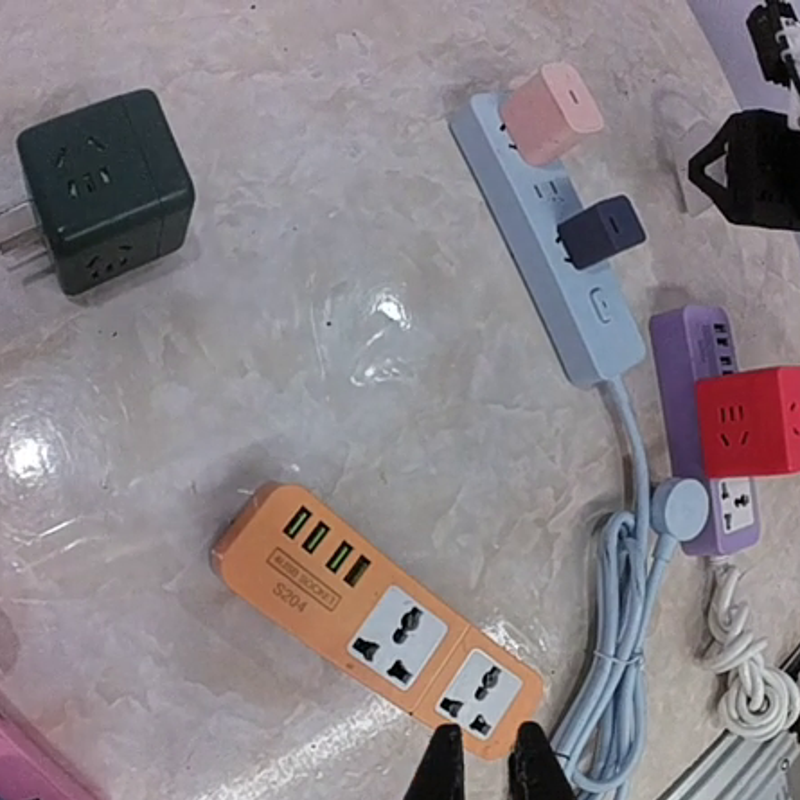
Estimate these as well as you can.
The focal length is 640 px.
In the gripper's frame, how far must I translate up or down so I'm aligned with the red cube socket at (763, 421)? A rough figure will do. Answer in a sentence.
The gripper's vertical error to the red cube socket at (763, 421), expressed in its own frame, is 5 cm down.
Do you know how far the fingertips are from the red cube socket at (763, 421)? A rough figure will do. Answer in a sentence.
The gap from the gripper tips to the red cube socket at (763, 421) is around 28 cm.
